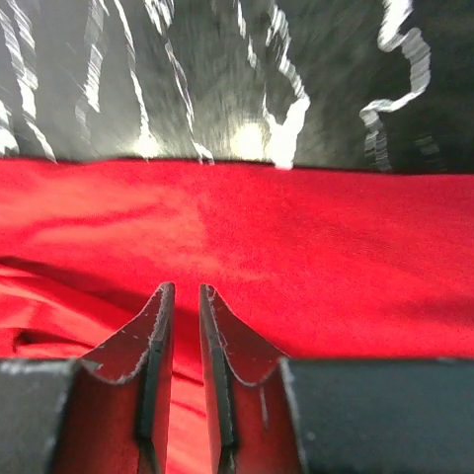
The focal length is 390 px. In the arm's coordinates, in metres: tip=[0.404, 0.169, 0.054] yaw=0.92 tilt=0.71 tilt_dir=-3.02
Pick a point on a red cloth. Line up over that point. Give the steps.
Red cloth: at (316, 256)
Where the gripper would land: (231, 253)
Gap right in the image ≈ 0.039 m
Gap up in the image ≈ 0.008 m
Image right, in the arm's axes = (cos(yaw), sin(yaw)) = (cos(0.92), sin(0.92)) = (0.606, 0.796)
Image up, in the arm's axes = (-sin(yaw), cos(yaw)) = (-0.796, 0.606)
Move = gap right × image right + gap up × image up = 0.039 × (0.606, 0.796) + 0.008 × (-0.796, 0.606) = (0.017, 0.036) m
Goal = tip + move = (0.404, 0.169) + (0.017, 0.036) = (0.421, 0.205) m
Distance to move = √(0.017² + 0.036²) = 0.040 m
Lined up to begin with (within 0.02 m)? 0.040 ≥ 0.02, so no
